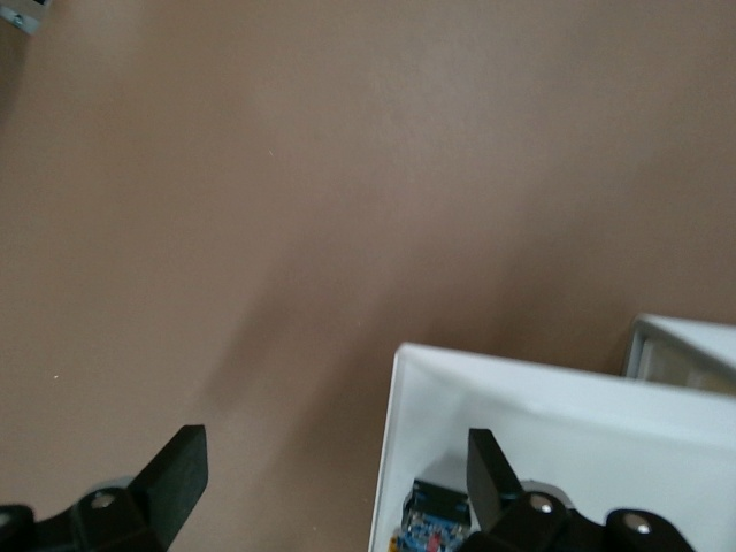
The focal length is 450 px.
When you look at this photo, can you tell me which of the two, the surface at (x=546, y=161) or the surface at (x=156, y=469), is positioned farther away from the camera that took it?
The surface at (x=546, y=161)
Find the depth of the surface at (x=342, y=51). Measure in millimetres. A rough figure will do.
361 millimetres
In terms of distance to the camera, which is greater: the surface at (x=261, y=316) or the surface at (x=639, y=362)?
The surface at (x=261, y=316)
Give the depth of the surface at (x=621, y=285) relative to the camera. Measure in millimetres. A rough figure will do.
358 millimetres
